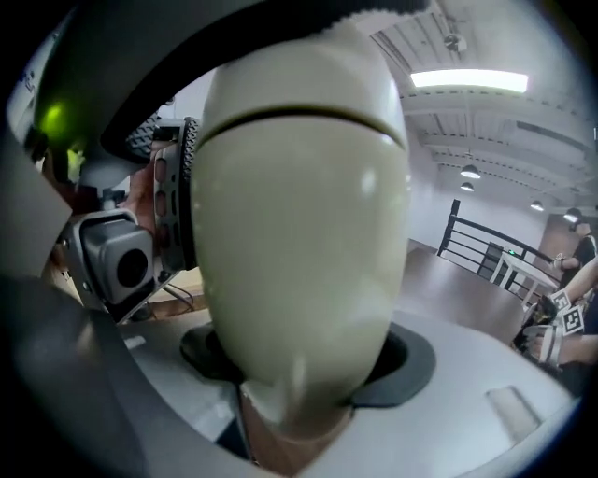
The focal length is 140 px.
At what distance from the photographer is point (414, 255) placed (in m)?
0.767

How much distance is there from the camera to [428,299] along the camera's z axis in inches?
16.10

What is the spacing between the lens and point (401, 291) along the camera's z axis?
1.492ft

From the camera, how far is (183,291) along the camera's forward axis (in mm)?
369

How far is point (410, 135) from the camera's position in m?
2.328
